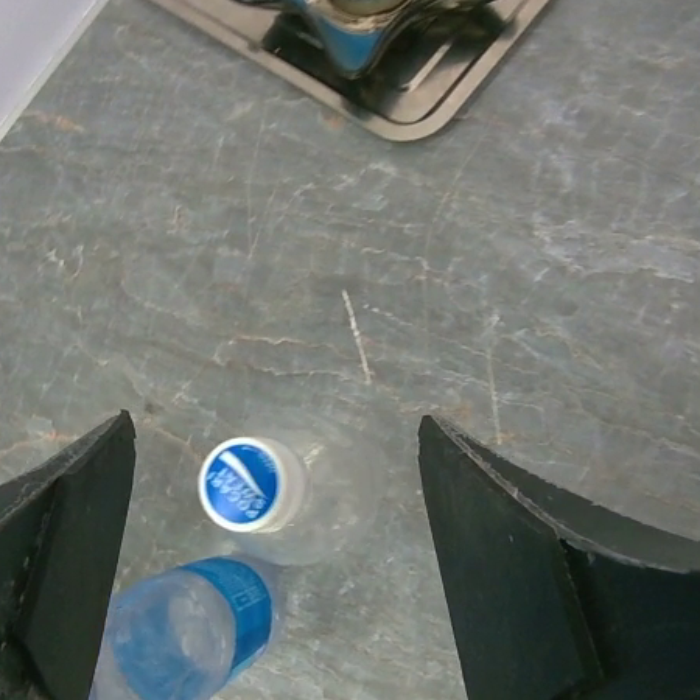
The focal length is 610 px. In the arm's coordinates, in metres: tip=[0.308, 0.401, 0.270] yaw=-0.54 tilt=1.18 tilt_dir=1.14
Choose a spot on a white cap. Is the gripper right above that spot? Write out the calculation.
White cap: pixel (251, 478)
Spot straight below the gripper: (384, 494)
Error right in the picture ≈ -0.020 m
Error up in the picture ≈ -0.007 m, ignoring height (the point only appears above the landing spot because of the viewpoint)
Picture right, in the arm's axes = (cos(yaw), sin(yaw)) = (cos(-0.54), sin(-0.54)) = (0.858, -0.514)
Picture up, in the arm's axes = (-sin(yaw), cos(yaw)) = (0.514, 0.858)
Move = error right × picture right + error up × picture up = -0.020 × (0.858, -0.514) + (-0.007) × (0.514, 0.858) = (-0.021, 0.004) m
Goal = tip + move = (0.308, 0.401) + (-0.021, 0.004) = (0.287, 0.405) m
Length of the move = √((-0.021)² + 0.004²) = 0.021 m
Lined up (within 0.02 m)? 0.021 ≥ 0.02, so no
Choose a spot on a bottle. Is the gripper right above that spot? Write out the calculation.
Bottle: pixel (182, 632)
Spot straight below the gripper: (384, 494)
Error right in the picture ≈ -0.069 m
Error up in the picture ≈ -0.061 m
Picture right, in the arm's axes = (cos(yaw), sin(yaw)) = (cos(-0.54), sin(-0.54)) = (0.858, -0.514)
Picture up, in the arm's axes = (-sin(yaw), cos(yaw)) = (0.514, 0.858)
Move = error right × picture right + error up × picture up = -0.069 × (0.858, -0.514) + (-0.061) × (0.514, 0.858) = (-0.091, -0.017) m
Goal = tip + move = (0.308, 0.401) + (-0.091, -0.017) = (0.217, 0.384) m
Length of the move = √((-0.091)² + (-0.017)²) = 0.093 m
Lined up (within 0.02 m)? 0.093 ≥ 0.02, so no
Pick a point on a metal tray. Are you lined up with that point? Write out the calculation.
Metal tray: pixel (441, 61)
Spot straight below the gripper: (384, 494)
Error right in the picture ≈ 0.059 m
Error up in the picture ≈ 0.307 m
Picture right, in the arm's axes = (cos(yaw), sin(yaw)) = (cos(-0.54), sin(-0.54)) = (0.858, -0.514)
Picture up, in the arm's axes = (-sin(yaw), cos(yaw)) = (0.514, 0.858)
Move = error right × picture right + error up × picture up = 0.059 × (0.858, -0.514) + 0.307 × (0.514, 0.858) = (0.208, 0.233) m
Goal = tip + move = (0.308, 0.401) + (0.208, 0.233) = (0.516, 0.634) m
Length of the move = √(0.208² + 0.233²) = 0.312 m
Lined up (within 0.02 m)? 0.312 ≥ 0.02, so no
